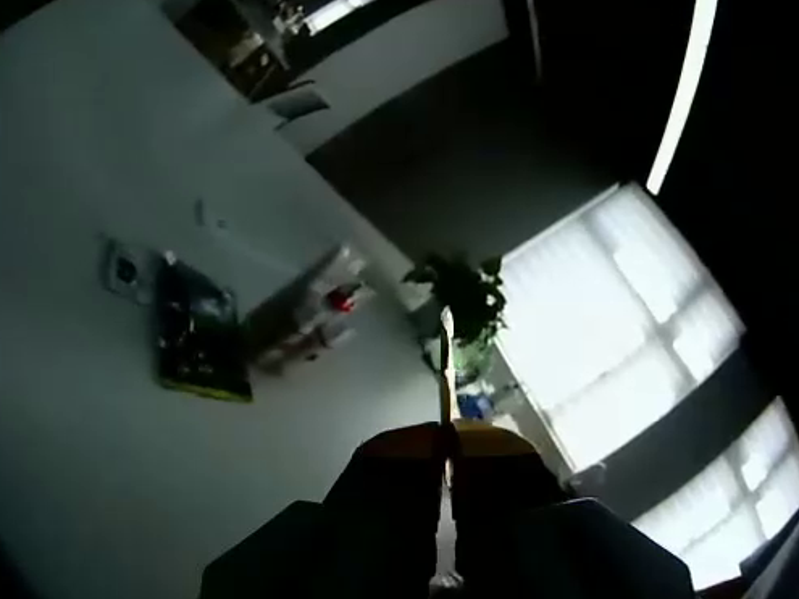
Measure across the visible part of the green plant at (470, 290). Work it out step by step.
Actual size: about 34.3 cm
Edges: (442, 256), (501, 327)
Size in pixels = sqrt((501 - 442)^2 + (327 - 256)^2) = 92 px
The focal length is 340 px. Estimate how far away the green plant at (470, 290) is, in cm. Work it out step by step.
Distance from the camera = focal length * actual size / size in pixels = 340 * 34.3 / 92 = 126.8 cm
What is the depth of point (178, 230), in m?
0.329
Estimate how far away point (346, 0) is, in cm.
427.0
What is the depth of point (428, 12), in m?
2.203
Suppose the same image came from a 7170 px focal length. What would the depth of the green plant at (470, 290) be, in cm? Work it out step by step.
Distance from the camera = focal length * actual size / size in pixels = 7170 * 34.3 / 92 = 2673.2 cm
